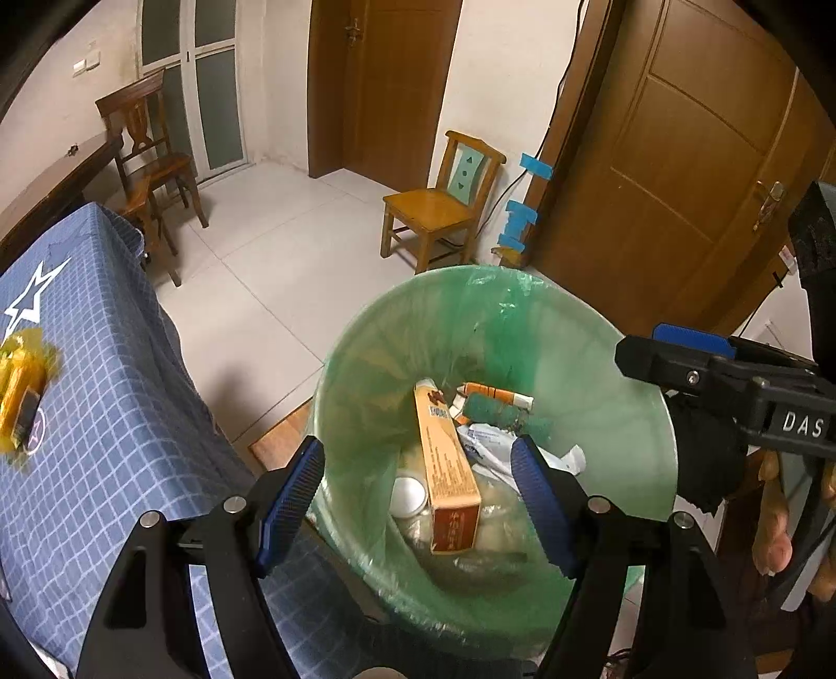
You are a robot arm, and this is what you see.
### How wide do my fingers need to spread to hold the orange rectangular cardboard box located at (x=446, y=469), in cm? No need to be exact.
3 cm

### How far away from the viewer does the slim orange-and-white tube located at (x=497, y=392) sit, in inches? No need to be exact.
12 in

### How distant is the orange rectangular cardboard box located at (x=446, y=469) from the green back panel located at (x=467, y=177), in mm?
1073 mm

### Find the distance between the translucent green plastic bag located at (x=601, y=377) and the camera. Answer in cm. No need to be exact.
22 cm

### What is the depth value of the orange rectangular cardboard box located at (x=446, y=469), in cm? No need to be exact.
19 cm

